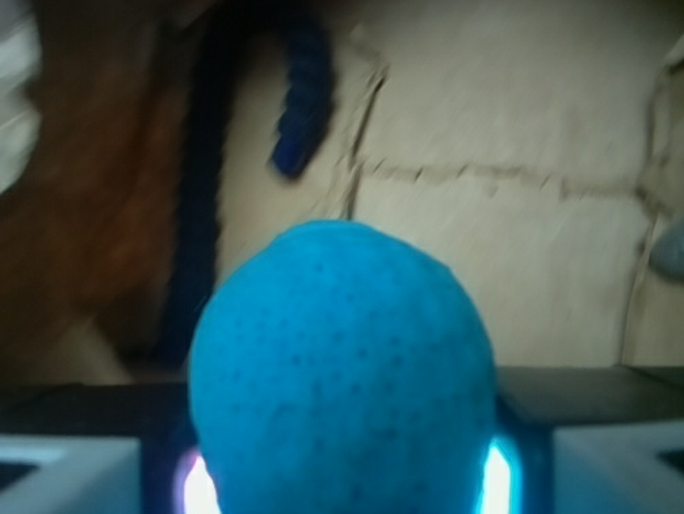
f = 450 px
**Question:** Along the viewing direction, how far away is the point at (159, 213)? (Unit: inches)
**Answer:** about 7.8 inches

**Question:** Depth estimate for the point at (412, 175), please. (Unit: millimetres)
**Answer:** about 169 millimetres

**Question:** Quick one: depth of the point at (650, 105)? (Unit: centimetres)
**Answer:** about 14.2 centimetres

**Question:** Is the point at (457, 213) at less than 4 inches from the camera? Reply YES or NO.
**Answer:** NO

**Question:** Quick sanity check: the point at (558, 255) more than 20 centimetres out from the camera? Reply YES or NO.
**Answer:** NO

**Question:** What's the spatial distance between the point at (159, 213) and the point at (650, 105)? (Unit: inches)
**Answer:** about 7.6 inches

